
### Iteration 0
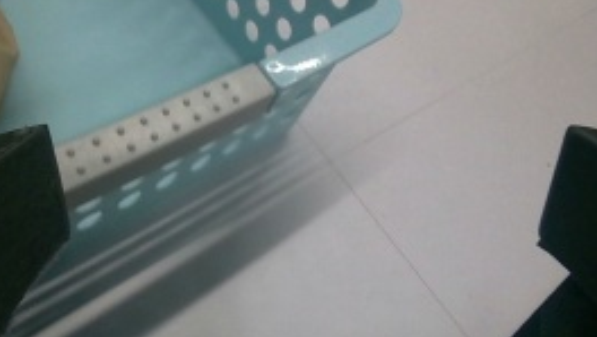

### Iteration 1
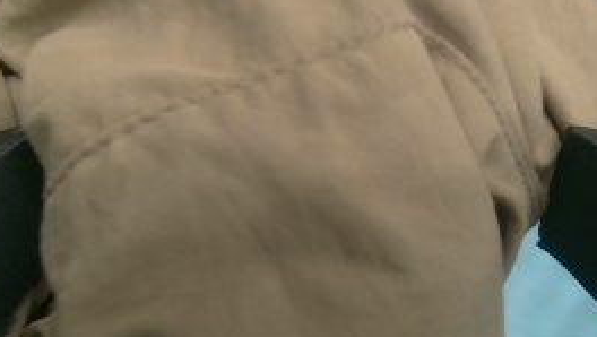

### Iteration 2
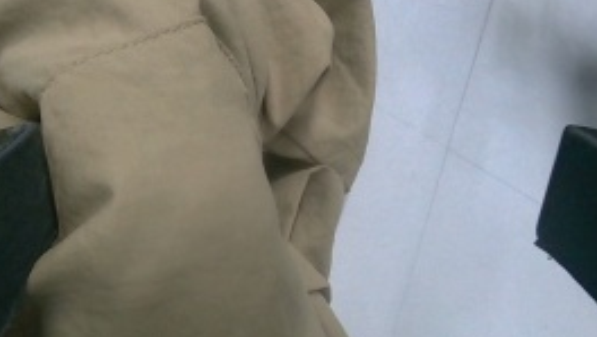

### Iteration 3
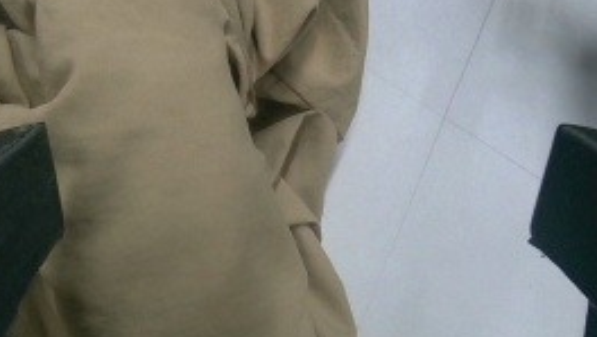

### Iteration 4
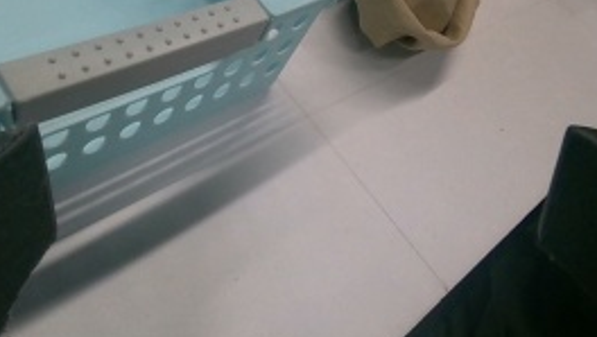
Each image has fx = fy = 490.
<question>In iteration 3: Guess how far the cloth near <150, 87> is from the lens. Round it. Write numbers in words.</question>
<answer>Eleven centimetres.</answer>
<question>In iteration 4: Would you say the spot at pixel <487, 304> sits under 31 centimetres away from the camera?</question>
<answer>Yep.</answer>
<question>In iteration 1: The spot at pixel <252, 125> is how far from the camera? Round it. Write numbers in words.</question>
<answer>Six centimetres.</answer>
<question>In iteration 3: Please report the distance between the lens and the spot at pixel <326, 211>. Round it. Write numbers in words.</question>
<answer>Twenty-four centimetres.</answer>
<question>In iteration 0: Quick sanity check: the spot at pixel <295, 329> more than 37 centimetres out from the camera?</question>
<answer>Nope.</answer>
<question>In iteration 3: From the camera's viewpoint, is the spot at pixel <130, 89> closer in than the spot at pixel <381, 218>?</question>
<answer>Yep.</answer>
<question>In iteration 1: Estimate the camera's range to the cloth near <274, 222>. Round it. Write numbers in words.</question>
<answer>Six centimetres.</answer>
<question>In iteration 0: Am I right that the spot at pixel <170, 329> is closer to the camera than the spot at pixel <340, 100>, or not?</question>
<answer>Yep.</answer>
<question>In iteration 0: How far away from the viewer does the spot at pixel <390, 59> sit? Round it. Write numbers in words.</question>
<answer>Twenty-eight centimetres.</answer>
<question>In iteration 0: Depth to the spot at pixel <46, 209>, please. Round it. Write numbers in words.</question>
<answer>Eight centimetres.</answer>
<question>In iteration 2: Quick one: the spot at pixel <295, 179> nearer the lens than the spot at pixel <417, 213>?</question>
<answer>Yep.</answer>
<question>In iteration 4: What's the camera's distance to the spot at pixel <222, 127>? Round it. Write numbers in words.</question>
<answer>Twenty-three centimetres.</answer>
